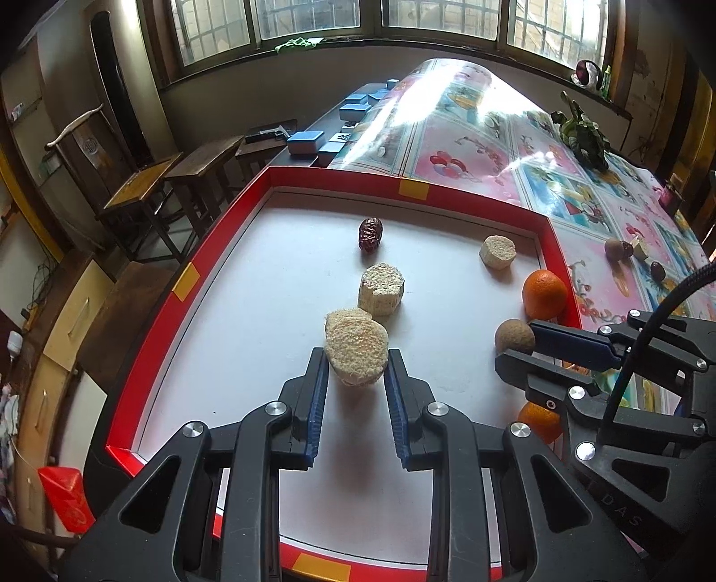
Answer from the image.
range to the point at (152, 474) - 4.5 centimetres
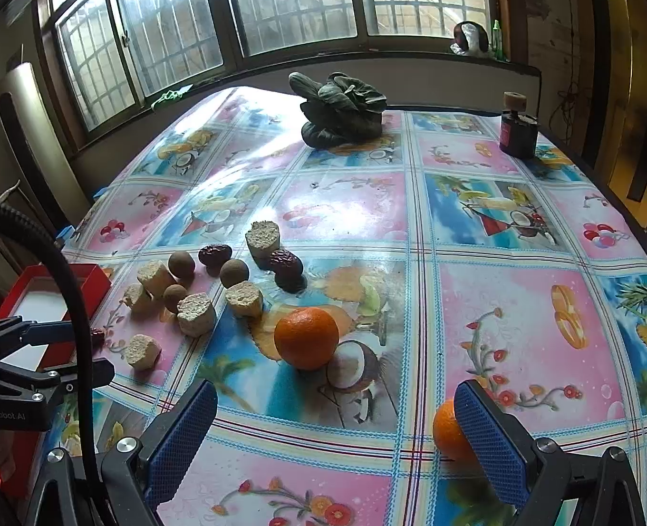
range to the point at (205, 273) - 23.8 centimetres
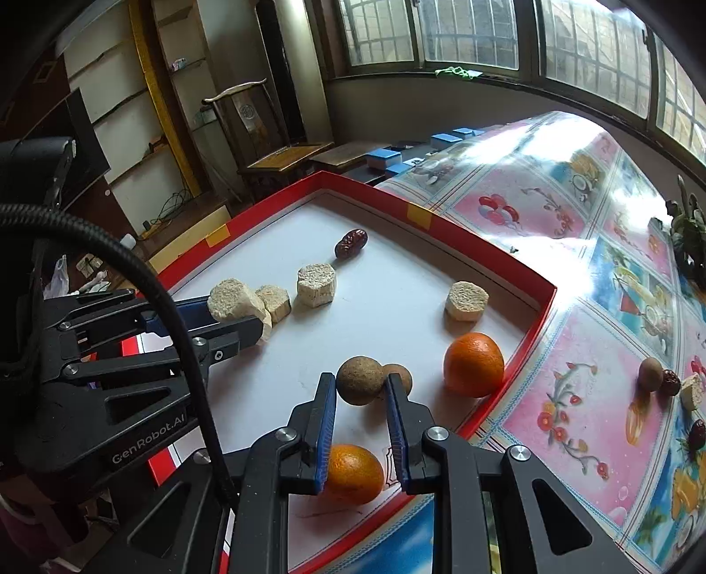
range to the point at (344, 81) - 129.0 centimetres
